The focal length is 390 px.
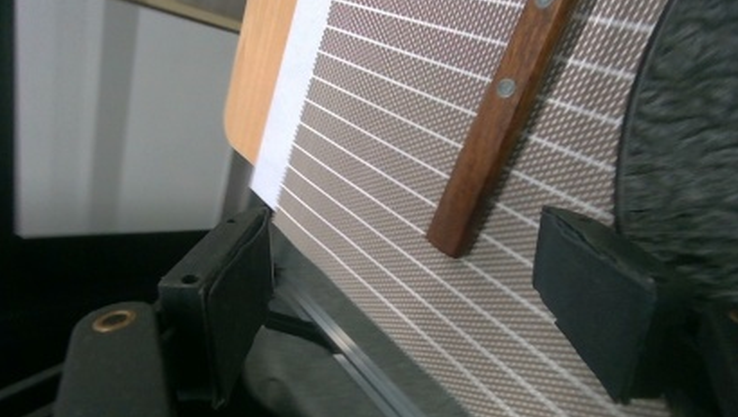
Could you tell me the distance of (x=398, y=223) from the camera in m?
0.171

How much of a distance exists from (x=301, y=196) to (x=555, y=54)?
0.465ft

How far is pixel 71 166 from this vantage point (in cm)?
101.0

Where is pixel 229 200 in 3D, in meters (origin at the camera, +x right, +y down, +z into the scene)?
(-0.473, -0.027, 1.318)

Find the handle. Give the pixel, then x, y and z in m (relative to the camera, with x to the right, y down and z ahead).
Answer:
[494,130], at (0.041, -0.026, 0.128)

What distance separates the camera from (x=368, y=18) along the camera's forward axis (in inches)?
7.06

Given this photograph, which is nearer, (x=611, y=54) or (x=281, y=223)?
(x=611, y=54)

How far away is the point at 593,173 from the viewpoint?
11.9 centimetres

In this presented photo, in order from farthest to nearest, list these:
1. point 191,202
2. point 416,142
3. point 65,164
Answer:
point 191,202
point 65,164
point 416,142

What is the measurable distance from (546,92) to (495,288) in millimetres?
69

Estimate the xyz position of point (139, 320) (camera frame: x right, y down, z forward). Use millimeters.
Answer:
(-39, 19, 65)

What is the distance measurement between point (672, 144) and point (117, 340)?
0.379 feet

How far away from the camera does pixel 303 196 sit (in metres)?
0.218

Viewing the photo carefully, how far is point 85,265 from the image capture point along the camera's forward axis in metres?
0.930

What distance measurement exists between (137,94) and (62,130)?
20.0 cm

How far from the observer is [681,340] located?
0.063m

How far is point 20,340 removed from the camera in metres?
0.777

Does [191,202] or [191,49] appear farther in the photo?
[191,202]
